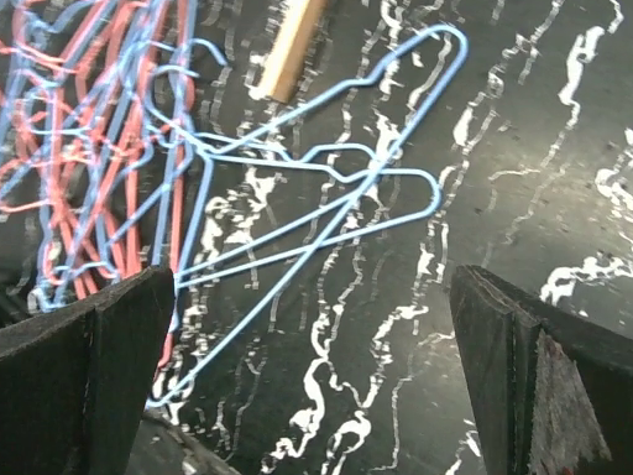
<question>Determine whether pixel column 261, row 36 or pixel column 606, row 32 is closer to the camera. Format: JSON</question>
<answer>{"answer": "pixel column 606, row 32"}</answer>
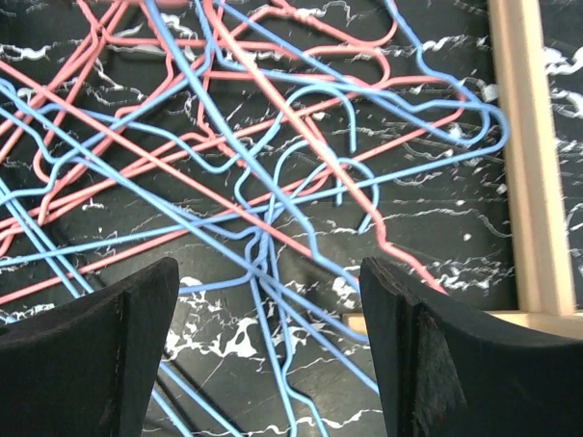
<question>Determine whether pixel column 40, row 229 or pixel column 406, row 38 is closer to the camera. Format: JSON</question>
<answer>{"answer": "pixel column 40, row 229"}</answer>
